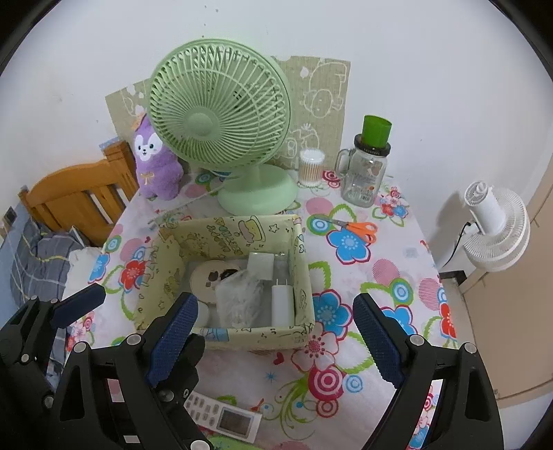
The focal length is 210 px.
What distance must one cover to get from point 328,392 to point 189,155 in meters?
0.39

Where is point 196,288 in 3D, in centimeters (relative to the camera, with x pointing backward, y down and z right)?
(-30.4, 7.9, -12.1)

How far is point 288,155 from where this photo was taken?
51.3cm

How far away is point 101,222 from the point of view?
67.4cm

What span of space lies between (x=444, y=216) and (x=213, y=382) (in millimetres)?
893

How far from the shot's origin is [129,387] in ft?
0.14

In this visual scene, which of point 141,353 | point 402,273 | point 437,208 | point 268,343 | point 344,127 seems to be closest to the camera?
point 141,353

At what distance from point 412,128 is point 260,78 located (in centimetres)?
44.3

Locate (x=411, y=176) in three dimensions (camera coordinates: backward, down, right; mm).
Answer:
(-528, -181, 410)

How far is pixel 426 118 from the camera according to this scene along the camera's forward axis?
15.06 inches

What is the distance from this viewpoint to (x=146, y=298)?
21.5cm

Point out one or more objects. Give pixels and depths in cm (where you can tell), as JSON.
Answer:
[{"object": "bag", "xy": [238, 298]}, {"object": "charger", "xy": [281, 306], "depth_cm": 25.0}]

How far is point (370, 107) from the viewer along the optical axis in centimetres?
39.4

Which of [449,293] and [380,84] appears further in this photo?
[449,293]

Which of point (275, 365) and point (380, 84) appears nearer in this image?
point (275, 365)

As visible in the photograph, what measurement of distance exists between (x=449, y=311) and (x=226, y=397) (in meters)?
0.39

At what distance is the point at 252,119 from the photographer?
230mm

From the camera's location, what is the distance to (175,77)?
188 mm
